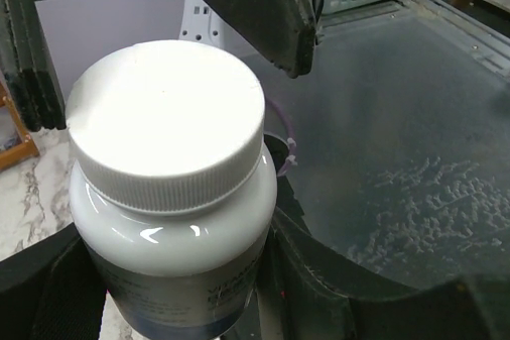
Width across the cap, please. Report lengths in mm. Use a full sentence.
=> From the image, the width of the cap is estimated at 36 millimeters.
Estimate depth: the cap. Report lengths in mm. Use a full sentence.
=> The range from the camera to the cap is 74 millimeters.
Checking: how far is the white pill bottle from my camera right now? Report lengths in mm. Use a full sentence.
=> From the viewpoint of this photo, the white pill bottle is 66 millimeters away.
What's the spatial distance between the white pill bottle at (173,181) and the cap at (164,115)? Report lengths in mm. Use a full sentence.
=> In the real scene, the white pill bottle at (173,181) and the cap at (164,115) are separated by 14 millimeters, point to point.
